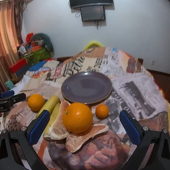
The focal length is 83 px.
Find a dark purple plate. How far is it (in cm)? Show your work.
Position in the image: (87, 87)
Edges: (60, 89), (112, 87)
Apparent size = √((112 − 60)² + (89 − 87)²) = 52 px
True size ≈ 19.2 cm
Distance = focal length × true size / apparent size = 83 × 19.2 / 52 = 30.6 cm
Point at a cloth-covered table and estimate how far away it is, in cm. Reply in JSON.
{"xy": [133, 85], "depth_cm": 30.8}
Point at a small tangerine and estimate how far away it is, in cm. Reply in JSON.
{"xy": [101, 111], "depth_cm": 20.3}
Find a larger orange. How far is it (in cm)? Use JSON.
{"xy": [78, 117], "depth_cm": 14.3}
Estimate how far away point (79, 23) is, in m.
1.14
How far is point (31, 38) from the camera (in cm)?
129.3
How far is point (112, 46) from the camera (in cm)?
130.7
